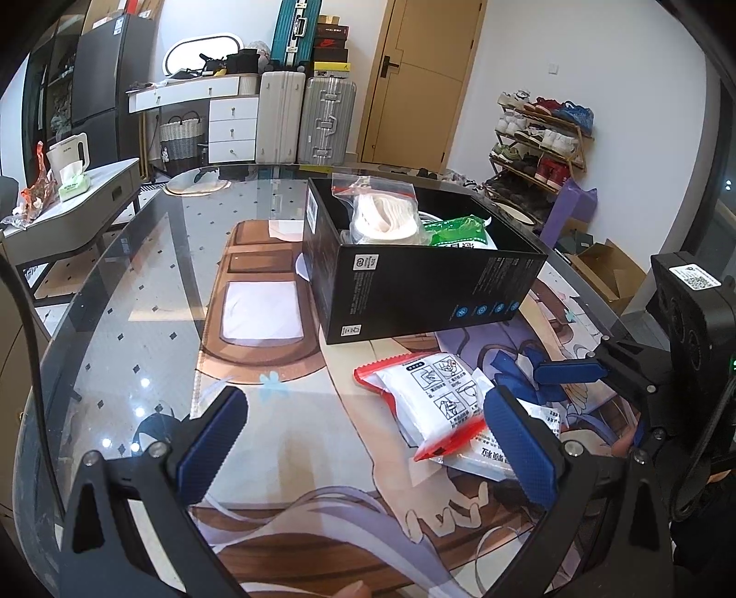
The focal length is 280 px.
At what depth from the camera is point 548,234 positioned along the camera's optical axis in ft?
4.285

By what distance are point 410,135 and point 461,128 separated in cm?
52.0

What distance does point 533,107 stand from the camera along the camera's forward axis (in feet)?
3.827

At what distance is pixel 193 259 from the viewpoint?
231 millimetres

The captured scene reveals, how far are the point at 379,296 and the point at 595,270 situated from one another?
148.2 centimetres

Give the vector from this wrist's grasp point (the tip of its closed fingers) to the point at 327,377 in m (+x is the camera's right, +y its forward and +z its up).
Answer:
(-0.023, 0.034, -0.008)

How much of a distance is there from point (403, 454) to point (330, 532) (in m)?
0.058

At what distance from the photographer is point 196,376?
0.143 meters

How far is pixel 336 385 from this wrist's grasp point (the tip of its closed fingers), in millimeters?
38

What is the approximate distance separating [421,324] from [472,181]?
2325 millimetres

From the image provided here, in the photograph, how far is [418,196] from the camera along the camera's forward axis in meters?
0.256

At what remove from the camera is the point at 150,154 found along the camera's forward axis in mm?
1523

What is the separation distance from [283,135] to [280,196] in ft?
5.436

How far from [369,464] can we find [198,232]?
0.289 m

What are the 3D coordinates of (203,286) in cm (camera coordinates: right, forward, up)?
(-13.6, 20.6, 1.6)

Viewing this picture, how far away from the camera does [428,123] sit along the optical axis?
220.1 cm

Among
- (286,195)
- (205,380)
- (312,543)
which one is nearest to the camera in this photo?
(312,543)

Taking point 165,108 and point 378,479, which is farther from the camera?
point 165,108

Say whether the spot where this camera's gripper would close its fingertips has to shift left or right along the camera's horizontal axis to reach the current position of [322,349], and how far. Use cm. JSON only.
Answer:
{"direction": "left", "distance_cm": 2.8}

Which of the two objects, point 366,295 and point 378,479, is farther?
point 366,295

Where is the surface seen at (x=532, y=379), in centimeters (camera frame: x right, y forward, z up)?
(13.1, 19.1, -5.8)

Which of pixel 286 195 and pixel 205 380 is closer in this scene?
pixel 205 380

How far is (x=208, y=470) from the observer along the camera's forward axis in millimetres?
69

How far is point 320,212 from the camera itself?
0.575ft

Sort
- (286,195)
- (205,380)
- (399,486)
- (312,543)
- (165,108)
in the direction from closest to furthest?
(312,543)
(399,486)
(205,380)
(286,195)
(165,108)

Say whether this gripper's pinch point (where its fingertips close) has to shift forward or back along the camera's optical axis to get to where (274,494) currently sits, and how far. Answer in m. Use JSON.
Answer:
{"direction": "back", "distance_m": 0.024}

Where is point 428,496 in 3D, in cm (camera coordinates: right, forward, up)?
(3.2, 11.8, -9.7)
